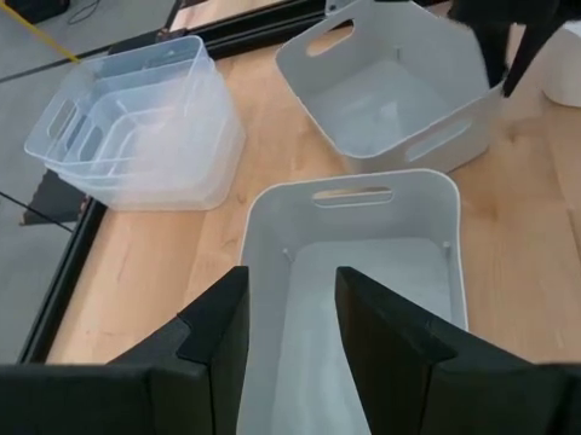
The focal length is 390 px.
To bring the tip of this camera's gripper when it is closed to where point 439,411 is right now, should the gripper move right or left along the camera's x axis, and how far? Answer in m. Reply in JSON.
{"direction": "right", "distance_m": 0.021}

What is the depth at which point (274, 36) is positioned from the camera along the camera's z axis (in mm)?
549

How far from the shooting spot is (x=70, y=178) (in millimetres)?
424

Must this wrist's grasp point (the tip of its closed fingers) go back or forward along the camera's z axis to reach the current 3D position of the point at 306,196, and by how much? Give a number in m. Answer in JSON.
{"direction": "forward", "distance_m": 0.181}

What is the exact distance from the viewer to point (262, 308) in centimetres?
28.2

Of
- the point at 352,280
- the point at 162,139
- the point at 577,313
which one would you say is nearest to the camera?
the point at 352,280

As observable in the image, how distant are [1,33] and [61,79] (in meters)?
1.611

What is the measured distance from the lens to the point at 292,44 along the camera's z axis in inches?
16.30

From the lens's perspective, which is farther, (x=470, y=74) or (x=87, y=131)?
(x=87, y=131)

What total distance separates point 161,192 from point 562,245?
36.5 centimetres

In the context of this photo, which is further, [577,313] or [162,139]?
[162,139]

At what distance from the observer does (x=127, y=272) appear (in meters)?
0.426

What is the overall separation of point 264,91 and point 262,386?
37.1cm

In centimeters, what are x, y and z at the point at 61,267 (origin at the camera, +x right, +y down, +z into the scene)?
(-27.2, 5.9, 44.0)

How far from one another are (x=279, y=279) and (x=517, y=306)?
0.174 metres

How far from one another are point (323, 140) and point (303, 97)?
62 mm

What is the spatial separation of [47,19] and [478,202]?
404.4cm

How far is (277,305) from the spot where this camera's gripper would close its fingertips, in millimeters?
205

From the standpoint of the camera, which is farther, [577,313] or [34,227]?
[34,227]

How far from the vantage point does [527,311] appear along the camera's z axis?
0.946 feet

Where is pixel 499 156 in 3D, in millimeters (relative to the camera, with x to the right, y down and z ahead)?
(182, -54, 358)

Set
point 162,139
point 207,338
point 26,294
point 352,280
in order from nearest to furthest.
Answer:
1. point 207,338
2. point 352,280
3. point 162,139
4. point 26,294

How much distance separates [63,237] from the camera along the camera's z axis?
1785 mm

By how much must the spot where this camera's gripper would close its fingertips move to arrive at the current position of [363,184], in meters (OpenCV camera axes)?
(0.049, -0.043, 0.165)

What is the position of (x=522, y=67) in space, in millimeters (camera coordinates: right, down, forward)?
(157, -102, 279)

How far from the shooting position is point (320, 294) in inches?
12.86

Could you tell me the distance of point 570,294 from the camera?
0.938ft
